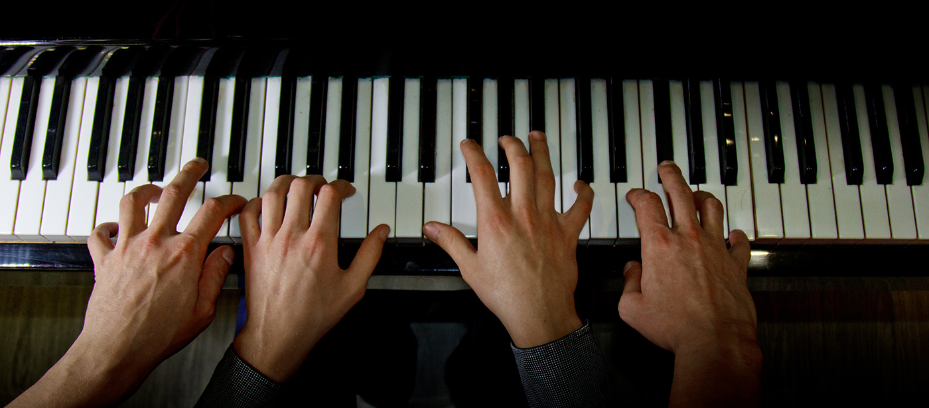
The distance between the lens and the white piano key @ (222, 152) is 432 mm.
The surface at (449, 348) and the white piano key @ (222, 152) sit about 288 mm from each other.
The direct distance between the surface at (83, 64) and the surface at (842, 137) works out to 656 mm.
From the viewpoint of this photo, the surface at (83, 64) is 442 mm away.
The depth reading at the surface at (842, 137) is 436 mm.
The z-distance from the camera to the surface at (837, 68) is 432 mm.
